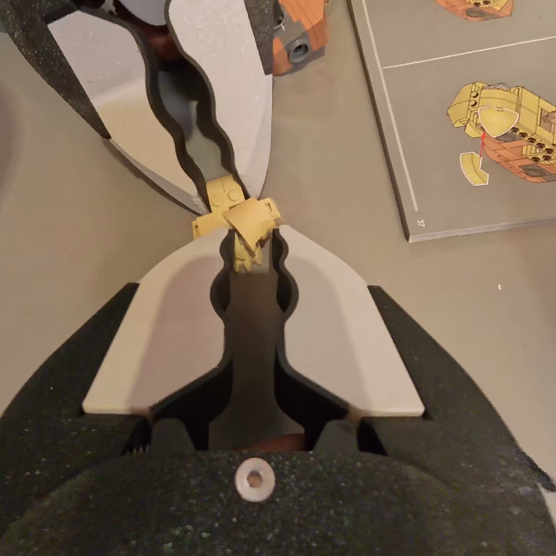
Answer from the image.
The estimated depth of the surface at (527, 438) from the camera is 140 mm.
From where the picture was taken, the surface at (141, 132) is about 124 mm away.
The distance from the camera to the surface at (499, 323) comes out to 148 mm.
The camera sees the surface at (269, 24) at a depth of 109 mm.
